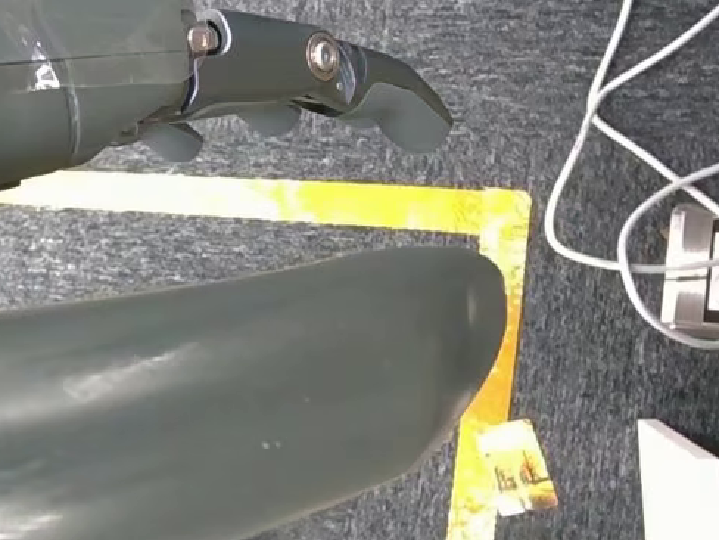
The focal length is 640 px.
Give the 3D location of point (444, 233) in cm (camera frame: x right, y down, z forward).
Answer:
(8.4, -3.6, 68.3)

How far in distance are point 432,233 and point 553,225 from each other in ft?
0.380

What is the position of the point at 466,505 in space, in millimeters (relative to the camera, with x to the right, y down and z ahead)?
(108, 244, 673)

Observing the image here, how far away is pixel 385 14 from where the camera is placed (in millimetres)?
701

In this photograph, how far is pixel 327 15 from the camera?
2.340 feet

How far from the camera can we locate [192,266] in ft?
2.411

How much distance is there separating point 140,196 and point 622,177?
0.520 m

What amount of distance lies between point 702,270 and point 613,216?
89 millimetres

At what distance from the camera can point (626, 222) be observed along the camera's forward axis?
2.080 ft

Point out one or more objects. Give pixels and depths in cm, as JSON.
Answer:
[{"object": "loose card", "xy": [517, 468], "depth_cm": 66.4}]

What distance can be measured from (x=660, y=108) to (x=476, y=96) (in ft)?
0.547

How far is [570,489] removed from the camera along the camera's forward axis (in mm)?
655

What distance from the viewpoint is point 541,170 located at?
66.8cm

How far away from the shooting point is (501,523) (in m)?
0.666

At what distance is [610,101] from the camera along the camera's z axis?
657 millimetres
